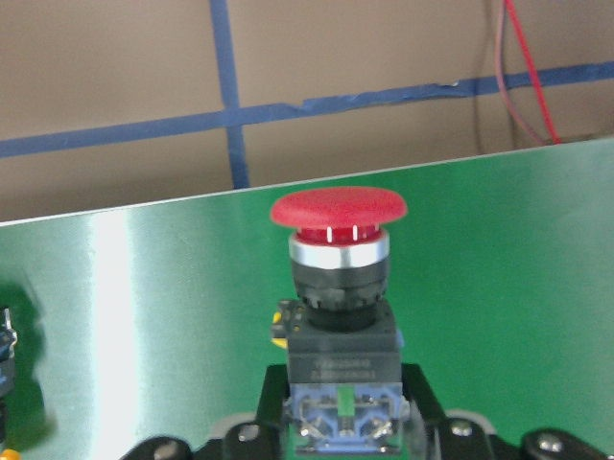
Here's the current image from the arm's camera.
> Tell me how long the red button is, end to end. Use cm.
4.2
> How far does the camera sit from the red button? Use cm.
13.1
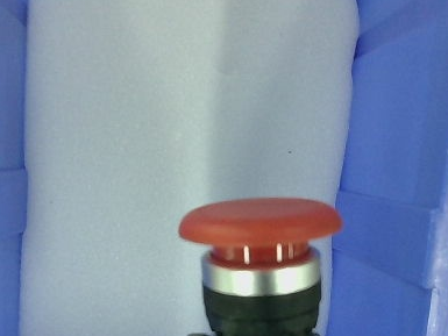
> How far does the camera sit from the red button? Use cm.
13.0
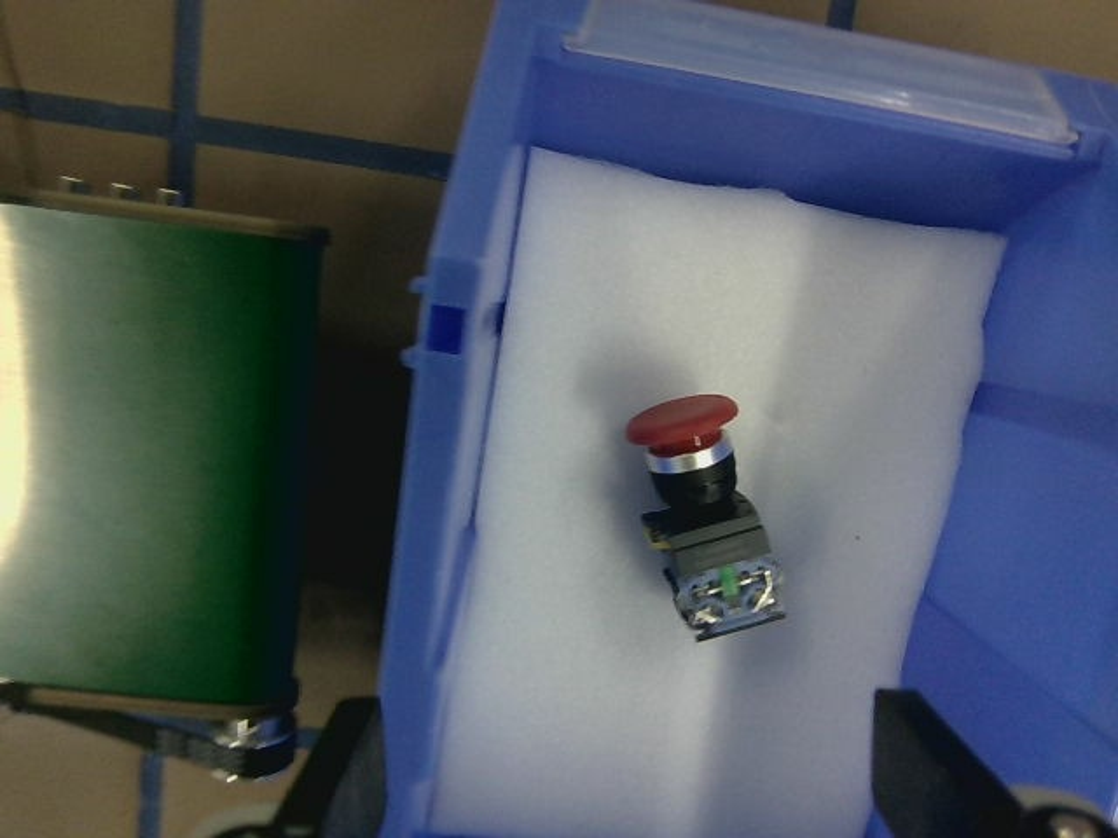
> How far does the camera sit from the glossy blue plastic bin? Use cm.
24.4
